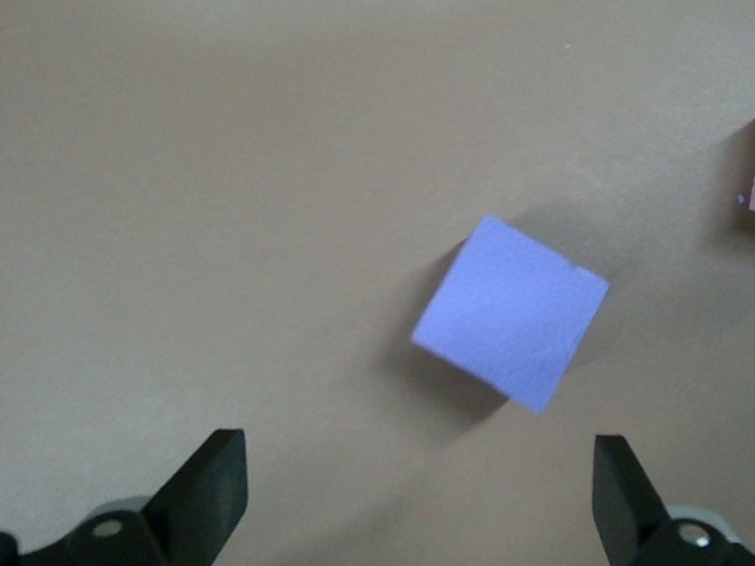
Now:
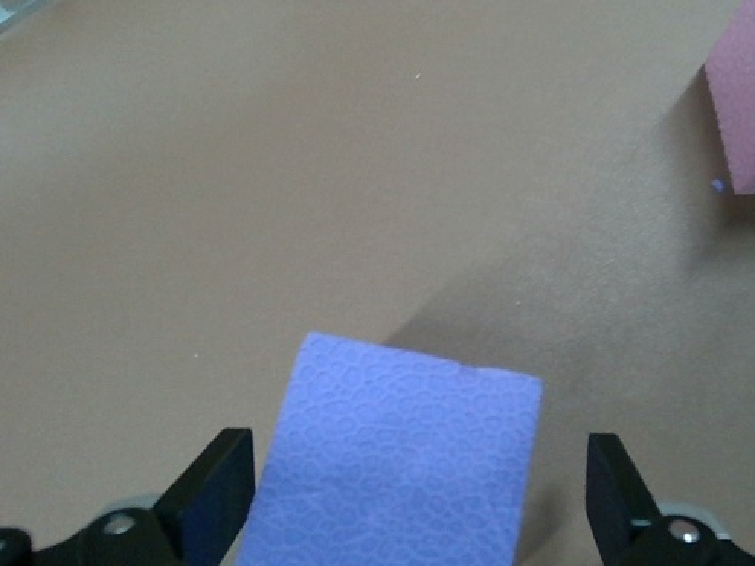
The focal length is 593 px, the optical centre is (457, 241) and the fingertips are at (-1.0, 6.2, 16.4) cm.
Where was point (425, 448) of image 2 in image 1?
[536, 299]
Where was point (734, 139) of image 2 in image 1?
out of view
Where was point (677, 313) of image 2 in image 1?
[682, 272]
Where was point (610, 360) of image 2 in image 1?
[631, 287]
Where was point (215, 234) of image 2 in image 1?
[394, 115]
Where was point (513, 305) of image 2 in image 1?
[582, 232]
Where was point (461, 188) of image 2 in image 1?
[572, 140]
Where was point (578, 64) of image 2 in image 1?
[680, 77]
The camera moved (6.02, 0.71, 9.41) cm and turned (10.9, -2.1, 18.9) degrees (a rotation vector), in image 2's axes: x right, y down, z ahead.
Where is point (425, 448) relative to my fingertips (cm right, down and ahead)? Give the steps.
In image 1: (536, 299)
Lens distortion: small
With the camera's turn undone = (536, 299) rotated by (-10.9, 2.1, -18.9) degrees = (595, 381)
Disparity in x = 595 − 425 = 170 px
Pixels from centre = 595 − 457 = 138 px
Depth = (focal length × move right − pixels from centre × move ahead) / disparity = (593 × 6.02 − 138 × 9.41) / 170 = (3569.86 − 1298.58) / 170 = 2271.28 / 170 = 13.4 cm
Right of the camera = (x − centre x) × depth / focal length = (425 − 457) × 13.4 / 593 = -0.7 cm
Down from the camera = (y − centre y) × depth / focal length = (448 − 241) × 13.4 / 593 = 4.7 cm
From the fingertips = (right, down, depth) − fingertips = (-0.7, 4.7, 13.4) − (-1.0, 6.2, 16.4) = (0.3, -1.5, -3.0) cm
If I closed now, would that point be between the fingertips? maybe
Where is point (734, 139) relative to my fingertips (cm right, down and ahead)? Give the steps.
In image 1: out of view, so can't triangulate
Depth by eye ≈ 21.4 cm
Right of the camera = (x − centre x) × depth / focal length = (734 − 457) × 21.4 / 593 = 10.0 cm
Down from the camera = (y − centre y) × depth / focal length = (139 − 241) × 21.4 / 593 = -3.7 cm
From the fingertips = (right, down, depth) − fingertips = (10.0, -3.7, 21.4) − (-1.0, 6.2, 16.4) = (11.0, -9.9, 5.0) cm
If I closed now, would that point be between the fingertips? no
